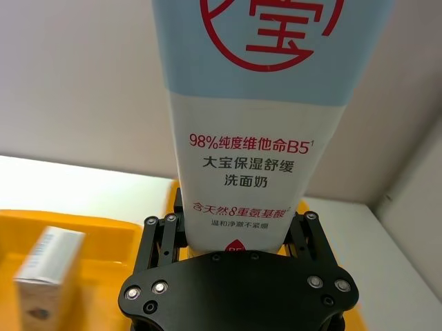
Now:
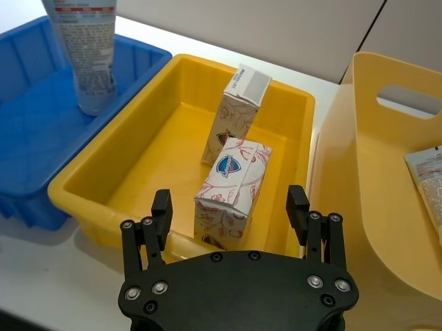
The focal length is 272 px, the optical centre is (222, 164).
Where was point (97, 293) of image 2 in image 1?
out of view
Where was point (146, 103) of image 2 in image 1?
out of view
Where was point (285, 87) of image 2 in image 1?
[113, 226]
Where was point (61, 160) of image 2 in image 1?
out of view
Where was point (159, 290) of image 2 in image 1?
on the gripper
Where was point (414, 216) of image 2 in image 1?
hidden
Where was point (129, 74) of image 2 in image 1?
out of view
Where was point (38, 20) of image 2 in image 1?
out of view
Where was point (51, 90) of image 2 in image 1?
out of view
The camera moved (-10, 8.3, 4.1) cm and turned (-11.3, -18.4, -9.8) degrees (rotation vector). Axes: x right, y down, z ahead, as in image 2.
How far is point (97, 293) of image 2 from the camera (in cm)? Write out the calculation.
In image 1: out of view, so can't triangulate
Depth by eye ≈ 21.2 cm
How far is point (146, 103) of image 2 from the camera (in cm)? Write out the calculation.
In image 1: out of view, so can't triangulate
Depth by eye ≈ 27.4 cm
